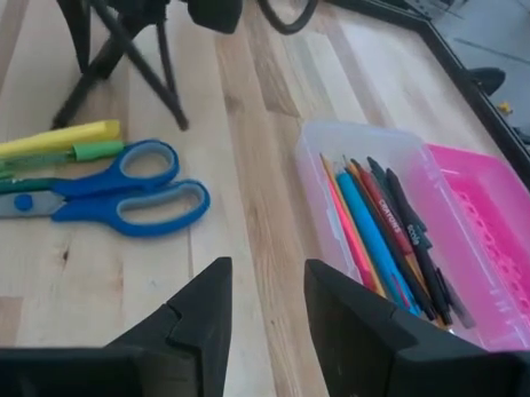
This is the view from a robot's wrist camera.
For the fingers to line up with the scissors, the hand should shift 101 mm left.
Relative to where the jaws point in the wrist view, the yellow marker at x=56, y=141 is 9 mm up.
To center on the black pen at x=392, y=181, the arm must translate right.
Along where the gripper points, the separation between its tips and the yellow marker at x=56, y=141 is 154 mm.
With respect to the gripper tips, the lateral displacement of the yellow marker at x=56, y=141 is 131 mm left.
